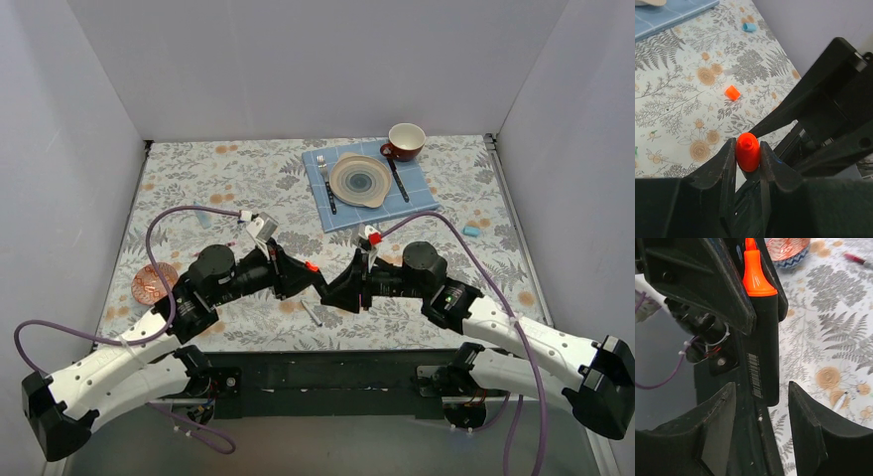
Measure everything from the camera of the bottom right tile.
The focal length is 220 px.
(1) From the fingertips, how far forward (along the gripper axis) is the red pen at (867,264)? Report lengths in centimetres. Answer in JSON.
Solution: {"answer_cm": 34.3}
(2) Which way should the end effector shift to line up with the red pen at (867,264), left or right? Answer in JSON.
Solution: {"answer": "right"}
